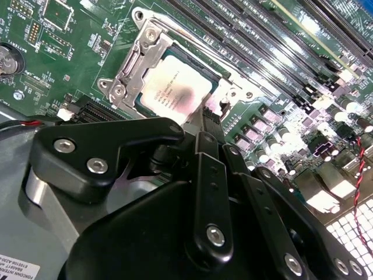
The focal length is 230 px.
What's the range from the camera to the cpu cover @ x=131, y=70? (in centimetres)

Depth: 16.1 cm.

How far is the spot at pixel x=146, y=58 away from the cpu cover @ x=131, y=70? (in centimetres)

roughly 1.4 cm

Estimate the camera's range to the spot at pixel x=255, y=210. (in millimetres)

About 81 mm.

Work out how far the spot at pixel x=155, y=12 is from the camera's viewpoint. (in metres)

It's 0.146 m away.

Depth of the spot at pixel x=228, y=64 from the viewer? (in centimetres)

Approximately 16.0 cm.

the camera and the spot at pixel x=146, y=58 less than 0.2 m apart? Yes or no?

Yes

